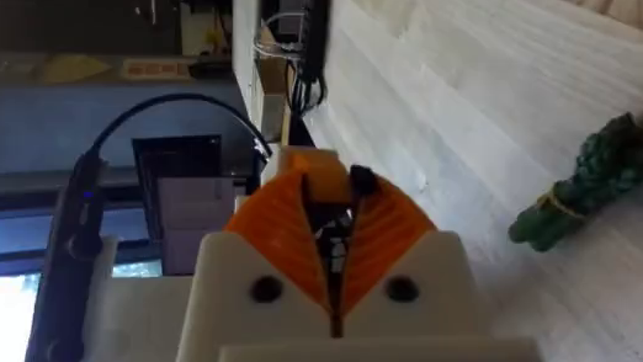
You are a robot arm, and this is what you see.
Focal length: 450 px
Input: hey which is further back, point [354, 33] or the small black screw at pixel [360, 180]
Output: point [354, 33]
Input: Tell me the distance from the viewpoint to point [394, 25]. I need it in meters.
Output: 0.468 m
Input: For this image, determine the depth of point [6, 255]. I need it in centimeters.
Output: 249.0 cm
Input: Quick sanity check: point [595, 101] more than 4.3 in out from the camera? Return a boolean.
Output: true
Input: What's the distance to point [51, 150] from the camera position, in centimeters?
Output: 242.9 cm
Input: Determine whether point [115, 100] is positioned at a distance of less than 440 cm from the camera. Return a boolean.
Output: true
